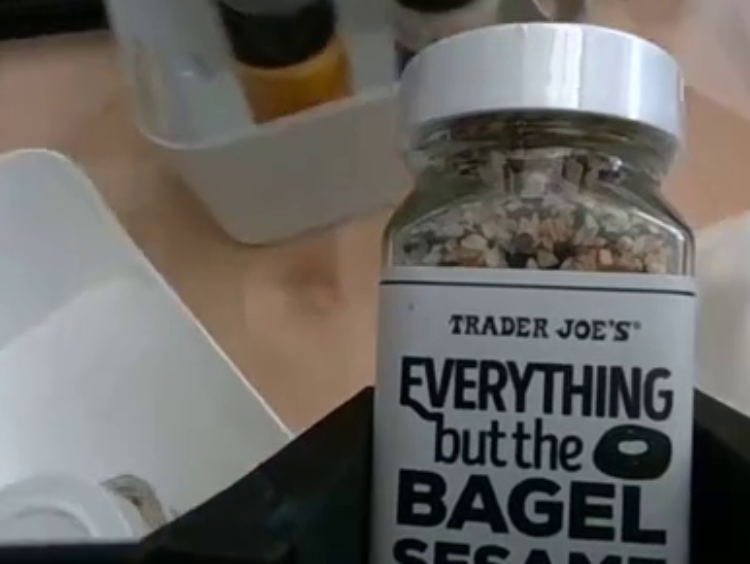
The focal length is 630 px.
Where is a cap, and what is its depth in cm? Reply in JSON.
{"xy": [543, 67], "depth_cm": 8.0}
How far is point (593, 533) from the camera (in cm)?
7.6
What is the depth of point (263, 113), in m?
0.28
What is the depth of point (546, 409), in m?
0.08
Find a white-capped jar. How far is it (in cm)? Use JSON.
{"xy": [535, 409], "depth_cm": 7.7}
